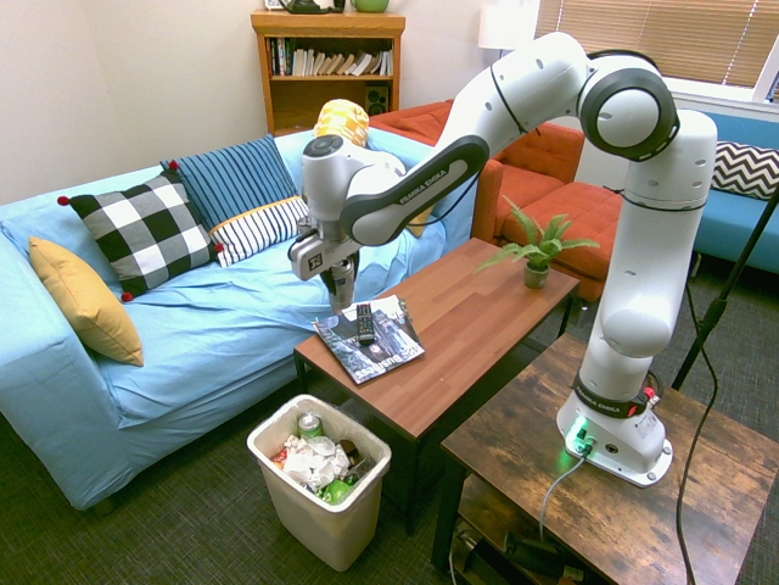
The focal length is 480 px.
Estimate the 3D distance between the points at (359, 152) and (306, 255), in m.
0.21
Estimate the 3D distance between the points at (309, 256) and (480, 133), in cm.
38.4
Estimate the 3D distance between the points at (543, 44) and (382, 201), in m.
0.30
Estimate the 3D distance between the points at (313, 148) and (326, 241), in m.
0.18
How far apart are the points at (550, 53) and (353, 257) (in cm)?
52.7
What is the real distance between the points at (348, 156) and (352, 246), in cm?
22.2
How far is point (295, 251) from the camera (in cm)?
88.1
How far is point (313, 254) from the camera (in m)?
0.90
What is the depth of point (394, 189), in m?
0.72
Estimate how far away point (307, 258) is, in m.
0.89
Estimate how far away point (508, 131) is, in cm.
68.8
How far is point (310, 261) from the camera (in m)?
0.91
